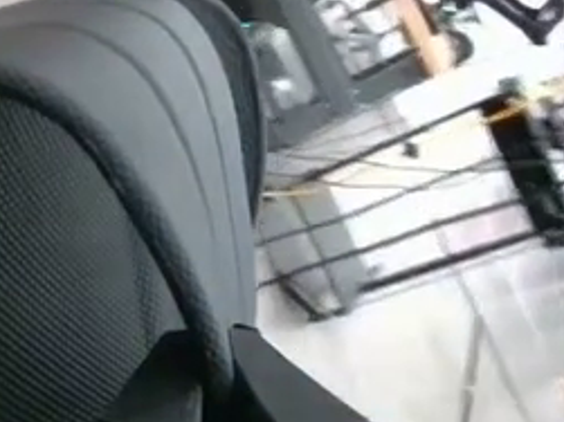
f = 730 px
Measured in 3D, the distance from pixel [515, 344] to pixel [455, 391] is 4 ft.
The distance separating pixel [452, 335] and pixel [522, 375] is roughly 3 ft.
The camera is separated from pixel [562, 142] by 8 ft.
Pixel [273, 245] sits 9 ft from the camera.
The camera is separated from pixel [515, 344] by 16 ft.
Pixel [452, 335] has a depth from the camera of 13 ft.
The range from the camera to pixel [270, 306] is 8 ft.
